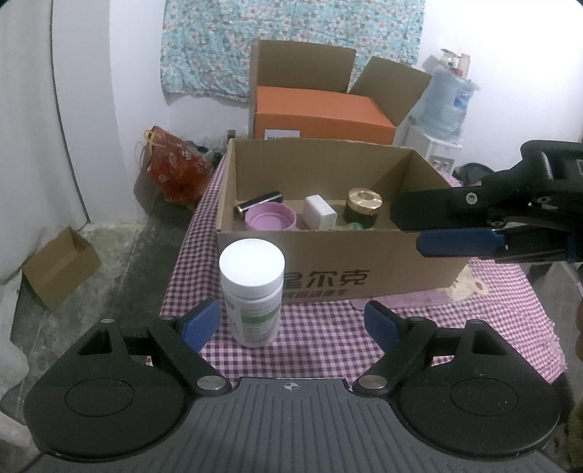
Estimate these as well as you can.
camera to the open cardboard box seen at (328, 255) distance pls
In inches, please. 9.9 inches
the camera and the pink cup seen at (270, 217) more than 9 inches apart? yes
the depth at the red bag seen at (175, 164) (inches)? 36.9 inches
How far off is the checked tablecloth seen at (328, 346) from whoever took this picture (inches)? 10.5 inches
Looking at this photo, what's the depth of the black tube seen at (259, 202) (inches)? 15.8 inches
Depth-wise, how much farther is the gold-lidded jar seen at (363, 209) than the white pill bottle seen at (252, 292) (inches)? 7.8 inches
